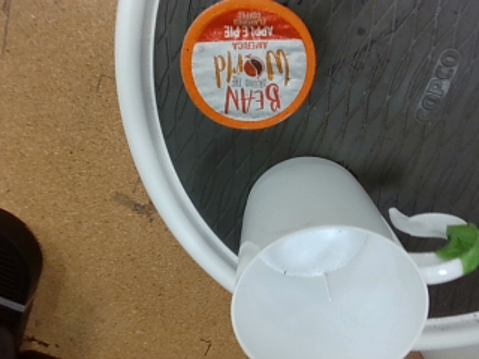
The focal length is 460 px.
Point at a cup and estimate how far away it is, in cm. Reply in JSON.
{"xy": [330, 287], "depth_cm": 23.5}
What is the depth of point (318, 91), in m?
0.22
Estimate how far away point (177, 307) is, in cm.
50.2
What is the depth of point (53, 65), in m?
0.40
